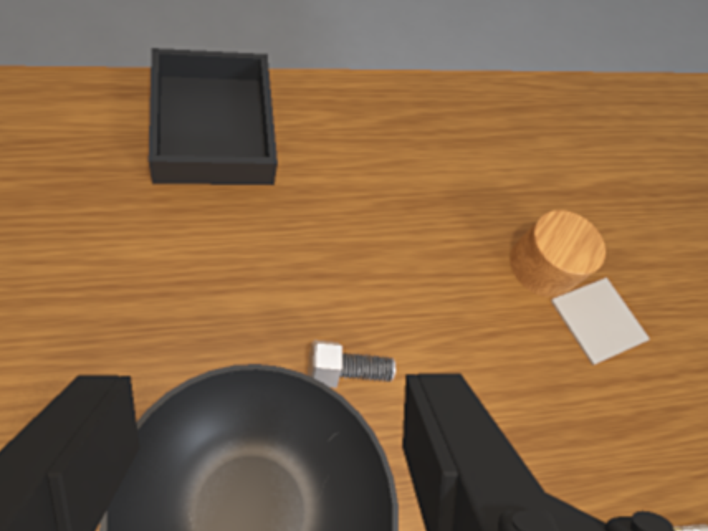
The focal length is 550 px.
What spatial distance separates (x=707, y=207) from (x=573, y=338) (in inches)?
7.49

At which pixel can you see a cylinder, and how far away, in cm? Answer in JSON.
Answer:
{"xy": [556, 253], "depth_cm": 37.8}

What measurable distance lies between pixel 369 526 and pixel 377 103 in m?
0.32

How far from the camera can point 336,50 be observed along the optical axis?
1838mm

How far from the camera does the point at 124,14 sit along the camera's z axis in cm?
171.3

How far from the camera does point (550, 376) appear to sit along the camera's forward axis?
37.3cm

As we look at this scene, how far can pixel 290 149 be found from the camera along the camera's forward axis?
16.43 inches

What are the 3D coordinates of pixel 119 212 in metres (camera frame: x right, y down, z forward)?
(-0.157, -0.036, 0.359)

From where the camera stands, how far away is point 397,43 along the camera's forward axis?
75.44 inches

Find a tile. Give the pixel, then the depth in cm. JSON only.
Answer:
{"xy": [599, 321], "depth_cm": 40.1}

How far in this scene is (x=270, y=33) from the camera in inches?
71.23

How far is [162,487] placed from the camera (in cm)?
27.4

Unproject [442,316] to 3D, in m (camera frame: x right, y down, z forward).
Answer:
(0.058, 0.035, 0.377)

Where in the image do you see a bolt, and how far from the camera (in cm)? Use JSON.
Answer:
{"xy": [346, 366], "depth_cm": 32.3}

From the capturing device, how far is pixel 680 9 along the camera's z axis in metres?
2.37

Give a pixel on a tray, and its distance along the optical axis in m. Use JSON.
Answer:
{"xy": [210, 118], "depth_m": 0.411}

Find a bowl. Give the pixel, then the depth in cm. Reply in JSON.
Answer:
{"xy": [252, 525], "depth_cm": 28.2}
